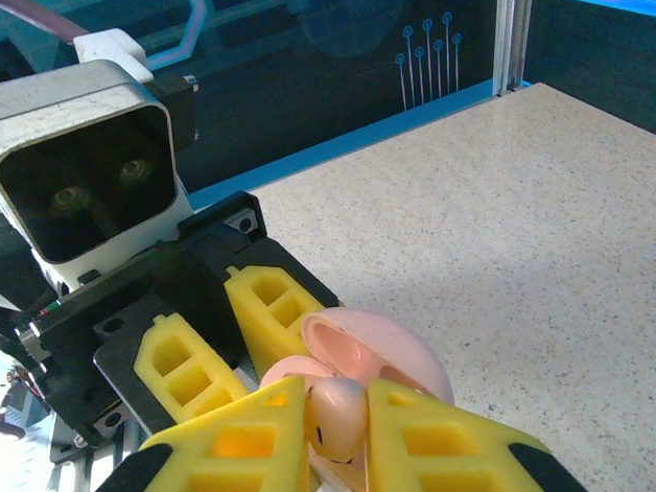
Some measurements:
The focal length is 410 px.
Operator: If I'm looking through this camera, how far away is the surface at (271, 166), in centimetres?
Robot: 73.9 cm
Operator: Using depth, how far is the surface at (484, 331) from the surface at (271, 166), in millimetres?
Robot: 480 mm
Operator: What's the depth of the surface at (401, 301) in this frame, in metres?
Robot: 0.452 m
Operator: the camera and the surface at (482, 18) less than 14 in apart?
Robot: no
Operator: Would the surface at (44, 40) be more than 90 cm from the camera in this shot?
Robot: no
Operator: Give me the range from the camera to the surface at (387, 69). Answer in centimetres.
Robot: 71.2 cm
